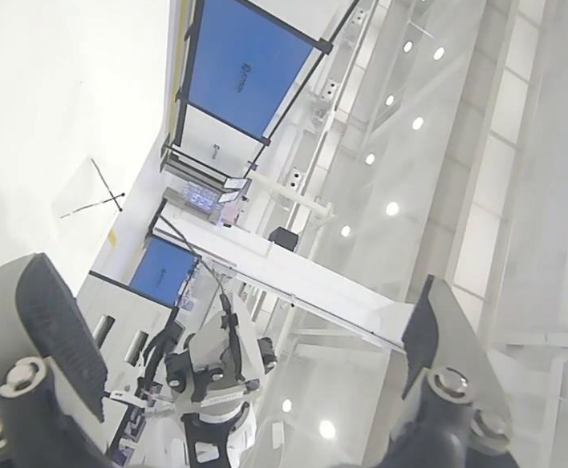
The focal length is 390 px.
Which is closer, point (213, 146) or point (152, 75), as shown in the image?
point (152, 75)

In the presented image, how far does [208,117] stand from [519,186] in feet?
13.009

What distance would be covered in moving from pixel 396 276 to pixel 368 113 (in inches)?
124.04

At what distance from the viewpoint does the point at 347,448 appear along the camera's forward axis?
450.2 centimetres

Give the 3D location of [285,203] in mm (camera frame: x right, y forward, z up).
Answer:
(8, 6284, 502)

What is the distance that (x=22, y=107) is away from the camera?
0.887 feet

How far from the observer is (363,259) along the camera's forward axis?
5.822 meters

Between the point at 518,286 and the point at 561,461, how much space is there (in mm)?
1796

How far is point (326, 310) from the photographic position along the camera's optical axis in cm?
452.8

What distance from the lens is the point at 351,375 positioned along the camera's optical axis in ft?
16.154

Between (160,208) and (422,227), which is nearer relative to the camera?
(160,208)

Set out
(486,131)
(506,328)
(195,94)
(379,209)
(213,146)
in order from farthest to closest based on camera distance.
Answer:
(379,209)
(486,131)
(506,328)
(213,146)
(195,94)

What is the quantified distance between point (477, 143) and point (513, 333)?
2.627 meters

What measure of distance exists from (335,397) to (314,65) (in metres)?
4.214

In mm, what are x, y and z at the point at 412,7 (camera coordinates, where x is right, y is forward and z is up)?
(2216, 6901, 3960)

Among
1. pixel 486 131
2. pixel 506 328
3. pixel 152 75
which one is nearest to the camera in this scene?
pixel 152 75

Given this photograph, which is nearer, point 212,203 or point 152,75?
point 152,75

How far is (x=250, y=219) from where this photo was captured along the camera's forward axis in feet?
19.918

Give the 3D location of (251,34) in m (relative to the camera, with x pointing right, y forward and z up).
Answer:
(-0.233, 2.564, 1.370)

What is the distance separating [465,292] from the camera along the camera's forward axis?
458.1cm

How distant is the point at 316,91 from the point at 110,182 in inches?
255.94

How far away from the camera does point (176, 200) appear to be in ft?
14.529

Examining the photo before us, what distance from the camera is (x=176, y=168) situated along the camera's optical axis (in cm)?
387.5
